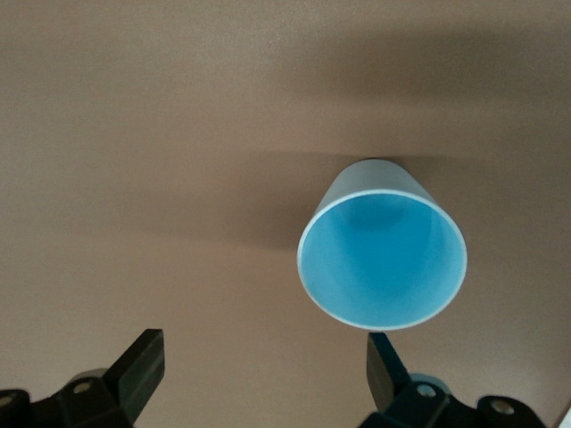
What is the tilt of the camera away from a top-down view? 27°
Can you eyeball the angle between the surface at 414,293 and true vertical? 7°
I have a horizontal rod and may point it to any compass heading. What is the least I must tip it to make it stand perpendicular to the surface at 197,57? 90°
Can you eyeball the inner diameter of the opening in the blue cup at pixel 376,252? 73 mm
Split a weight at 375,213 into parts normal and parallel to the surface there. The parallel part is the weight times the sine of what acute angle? 2°
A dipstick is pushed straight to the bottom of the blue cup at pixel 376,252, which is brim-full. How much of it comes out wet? 81 mm
